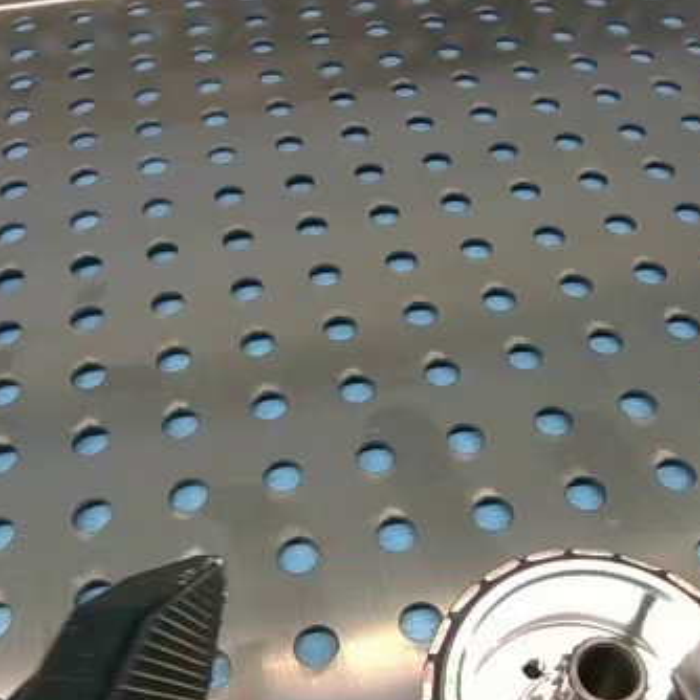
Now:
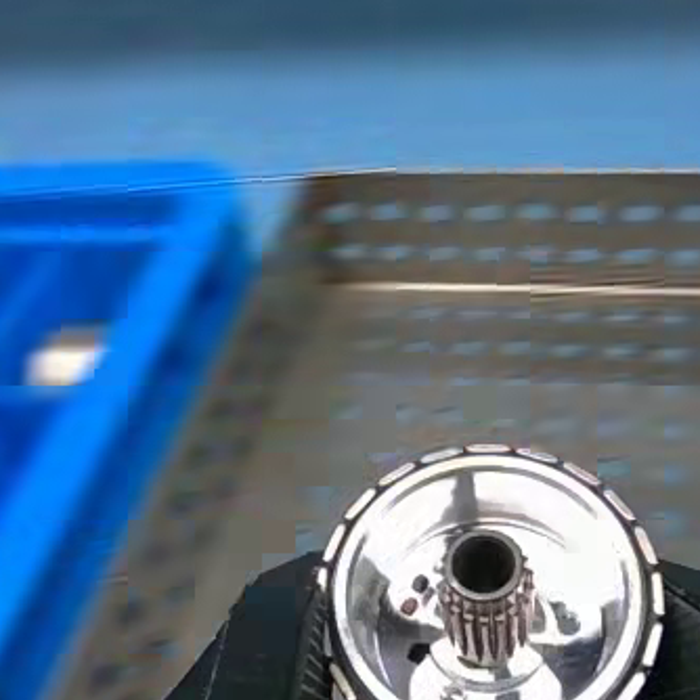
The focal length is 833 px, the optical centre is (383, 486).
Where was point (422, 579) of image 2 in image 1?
moved
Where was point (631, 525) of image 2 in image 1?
moved
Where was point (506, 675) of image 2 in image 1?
moved
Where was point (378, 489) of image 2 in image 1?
moved
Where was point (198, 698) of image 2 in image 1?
on the gripper
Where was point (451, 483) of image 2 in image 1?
moved
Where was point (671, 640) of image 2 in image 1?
on the gripper
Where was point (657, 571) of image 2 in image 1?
on the gripper
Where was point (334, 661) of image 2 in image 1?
on the gripper
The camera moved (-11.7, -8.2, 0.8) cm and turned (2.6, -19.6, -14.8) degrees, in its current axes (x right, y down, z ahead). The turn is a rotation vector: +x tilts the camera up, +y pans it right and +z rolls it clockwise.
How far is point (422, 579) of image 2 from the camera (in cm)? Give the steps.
Match in image 1: it moved, so can't triangulate
Estimated depth ≈ 9.2 cm
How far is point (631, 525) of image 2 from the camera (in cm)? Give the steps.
Match in image 1: it moved, so can't triangulate
Estimated depth ≈ 8.7 cm
